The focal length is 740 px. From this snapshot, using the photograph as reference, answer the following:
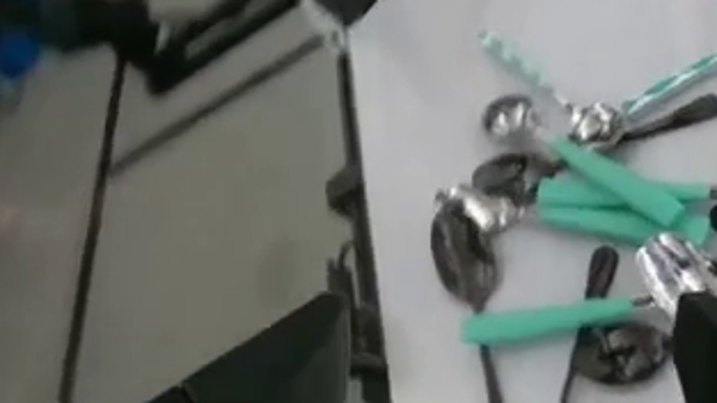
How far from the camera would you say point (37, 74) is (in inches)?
140.90

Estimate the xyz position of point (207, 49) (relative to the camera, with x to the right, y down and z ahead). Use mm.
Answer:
(-171, -175, 870)

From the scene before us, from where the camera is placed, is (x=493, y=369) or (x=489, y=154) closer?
(x=493, y=369)

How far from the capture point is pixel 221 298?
2.01 meters

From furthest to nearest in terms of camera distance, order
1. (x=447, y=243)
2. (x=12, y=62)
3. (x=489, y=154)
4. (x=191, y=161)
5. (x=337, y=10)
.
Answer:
(x=12, y=62) > (x=191, y=161) > (x=489, y=154) > (x=447, y=243) > (x=337, y=10)

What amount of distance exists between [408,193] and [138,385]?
169.8 centimetres

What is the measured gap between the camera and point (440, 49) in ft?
2.07

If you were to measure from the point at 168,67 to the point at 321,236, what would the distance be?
3.355 ft

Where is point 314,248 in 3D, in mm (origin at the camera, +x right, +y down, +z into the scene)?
(-103, 116, 1865)

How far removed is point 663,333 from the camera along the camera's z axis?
402 millimetres

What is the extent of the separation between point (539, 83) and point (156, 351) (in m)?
1.76

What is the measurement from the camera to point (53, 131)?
125.59 inches

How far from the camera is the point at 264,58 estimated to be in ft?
7.91

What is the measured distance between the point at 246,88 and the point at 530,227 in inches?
78.64

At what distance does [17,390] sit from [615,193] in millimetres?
2412

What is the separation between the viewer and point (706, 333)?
0.09 meters

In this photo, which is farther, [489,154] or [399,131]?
[399,131]

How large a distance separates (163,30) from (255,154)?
1.34m

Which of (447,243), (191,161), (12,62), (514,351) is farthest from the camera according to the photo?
(12,62)

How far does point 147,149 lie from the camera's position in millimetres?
2630

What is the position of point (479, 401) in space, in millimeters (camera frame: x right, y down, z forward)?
(77, 126, 463)

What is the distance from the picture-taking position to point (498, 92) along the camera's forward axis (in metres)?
0.57

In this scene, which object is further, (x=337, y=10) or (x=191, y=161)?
(x=191, y=161)
